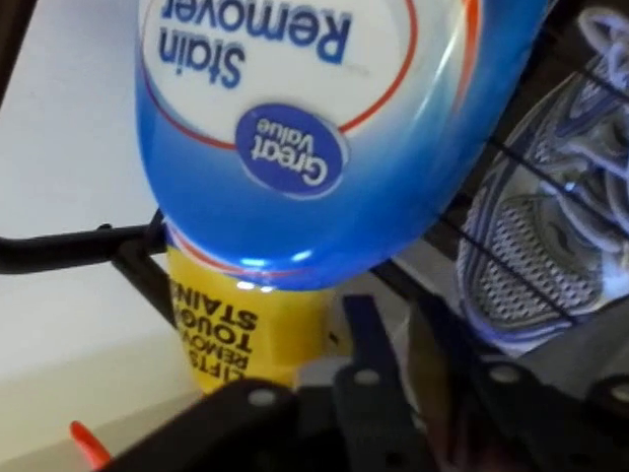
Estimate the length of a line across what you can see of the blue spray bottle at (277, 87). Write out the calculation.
Actual size: about 10.0 cm
Edges: (137, 87), (512, 87)
Size in pixels = 512 - 137 = 375 px
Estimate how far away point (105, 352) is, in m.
1.077
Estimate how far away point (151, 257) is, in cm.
32.7
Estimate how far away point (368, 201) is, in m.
0.186
